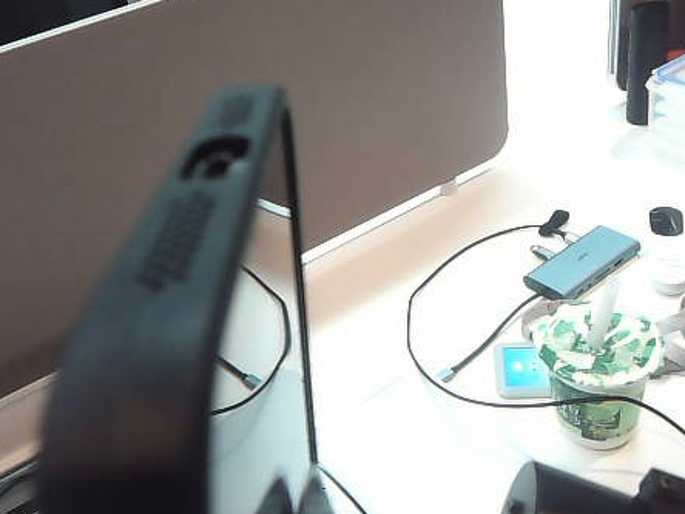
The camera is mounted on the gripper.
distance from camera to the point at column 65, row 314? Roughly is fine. 0.71 m.
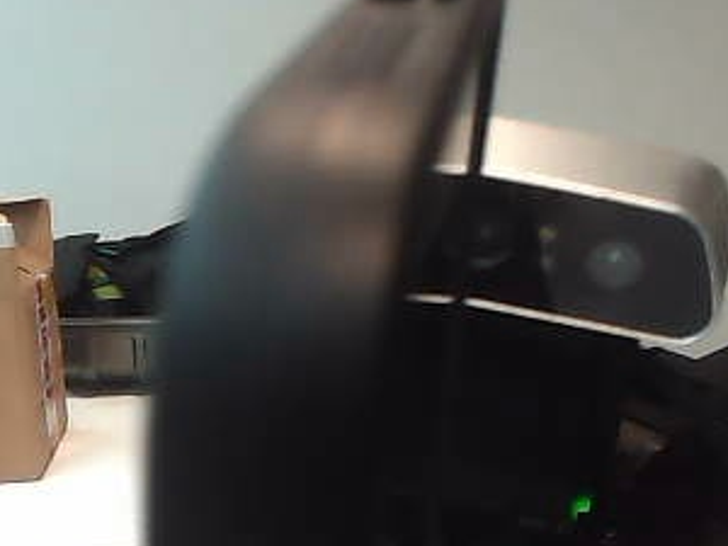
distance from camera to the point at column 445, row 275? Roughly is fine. 0.19 m.
